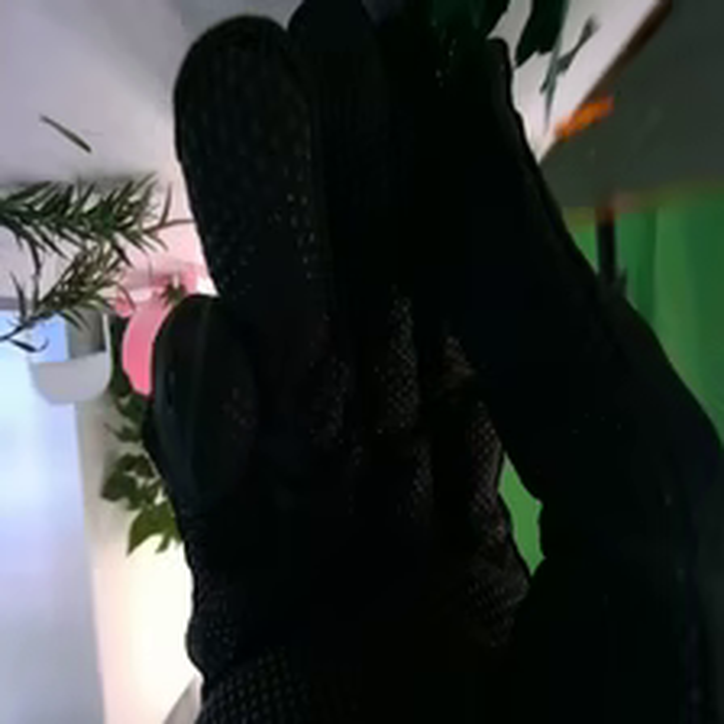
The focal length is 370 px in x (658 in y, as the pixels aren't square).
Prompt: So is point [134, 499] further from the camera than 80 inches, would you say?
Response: yes

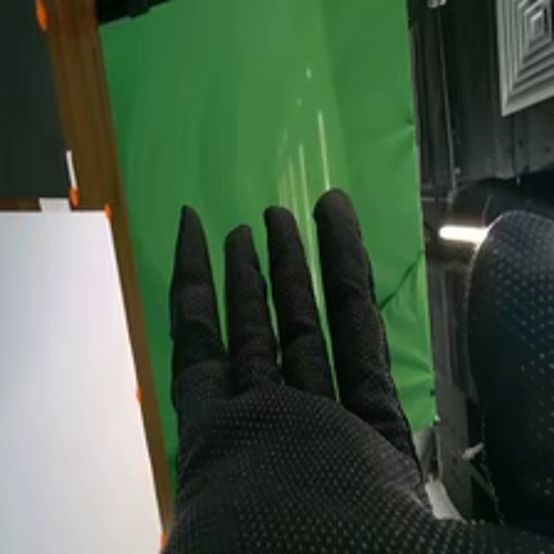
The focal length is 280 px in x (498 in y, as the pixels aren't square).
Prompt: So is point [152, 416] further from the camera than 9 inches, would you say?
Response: yes

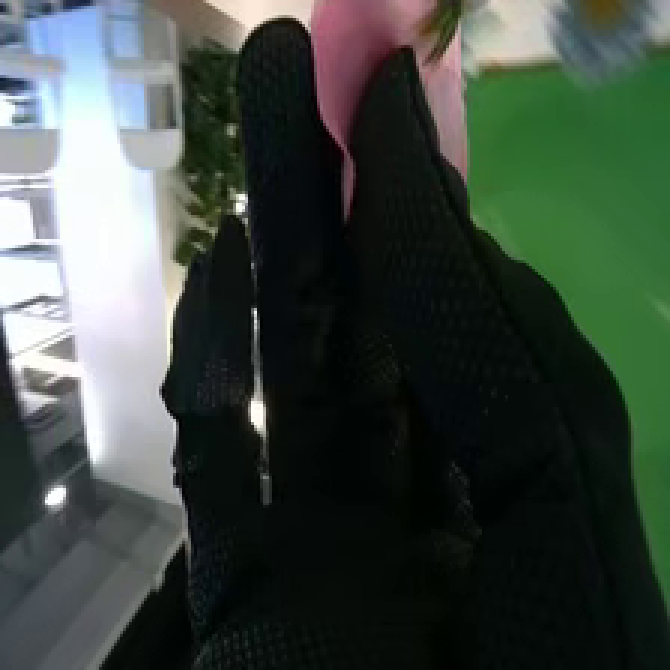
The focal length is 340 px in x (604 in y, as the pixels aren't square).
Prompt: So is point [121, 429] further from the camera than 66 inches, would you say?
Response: yes

